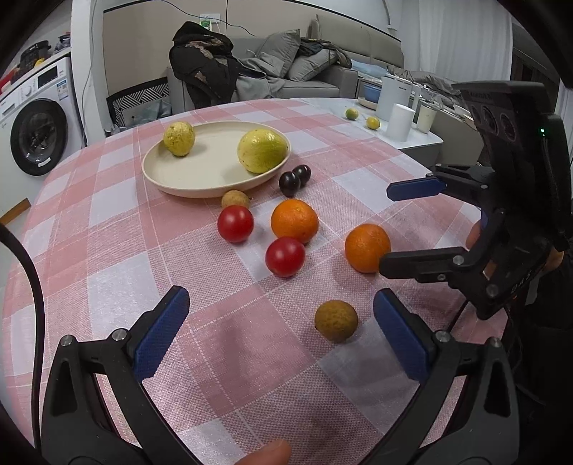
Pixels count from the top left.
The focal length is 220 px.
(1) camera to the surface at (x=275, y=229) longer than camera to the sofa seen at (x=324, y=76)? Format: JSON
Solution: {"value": false}
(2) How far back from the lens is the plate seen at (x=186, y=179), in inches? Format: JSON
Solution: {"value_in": 11.6}
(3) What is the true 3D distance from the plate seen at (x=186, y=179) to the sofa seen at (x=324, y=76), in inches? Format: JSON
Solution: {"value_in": 83.0}
